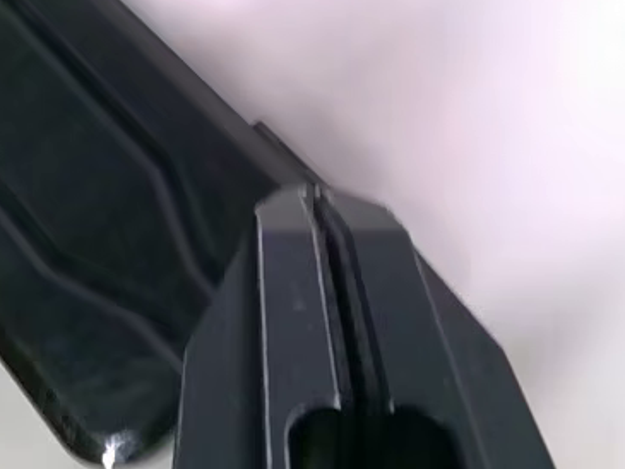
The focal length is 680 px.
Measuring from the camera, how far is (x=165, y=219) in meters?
0.152

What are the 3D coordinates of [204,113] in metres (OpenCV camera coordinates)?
(-0.025, -0.029, 0.158)

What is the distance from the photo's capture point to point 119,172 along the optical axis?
15.5 centimetres

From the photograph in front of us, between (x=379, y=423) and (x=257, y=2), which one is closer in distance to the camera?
(x=379, y=423)

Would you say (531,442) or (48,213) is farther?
(48,213)

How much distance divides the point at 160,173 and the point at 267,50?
0.057m

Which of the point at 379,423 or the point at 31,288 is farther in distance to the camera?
the point at 31,288

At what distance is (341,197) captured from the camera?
0.267 feet

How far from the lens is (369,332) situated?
65 millimetres

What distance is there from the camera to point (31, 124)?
158mm

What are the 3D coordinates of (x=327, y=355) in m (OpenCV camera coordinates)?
(0.001, 0.011, 0.062)

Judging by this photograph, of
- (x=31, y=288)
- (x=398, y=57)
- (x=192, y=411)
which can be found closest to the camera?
(x=192, y=411)

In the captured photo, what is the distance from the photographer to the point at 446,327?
0.068m

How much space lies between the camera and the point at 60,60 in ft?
0.534

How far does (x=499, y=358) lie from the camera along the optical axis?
2.66 inches

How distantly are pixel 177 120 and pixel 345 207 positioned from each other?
0.089 meters

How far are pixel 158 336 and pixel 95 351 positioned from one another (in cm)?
1.4

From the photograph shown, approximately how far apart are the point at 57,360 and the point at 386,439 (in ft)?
0.337

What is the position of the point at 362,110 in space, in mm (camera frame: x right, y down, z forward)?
(14, -34, 186)

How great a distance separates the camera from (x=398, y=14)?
0.195m

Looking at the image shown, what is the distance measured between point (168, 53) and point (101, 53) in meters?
0.018

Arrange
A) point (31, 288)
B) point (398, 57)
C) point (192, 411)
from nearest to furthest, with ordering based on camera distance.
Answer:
point (192, 411) < point (31, 288) < point (398, 57)
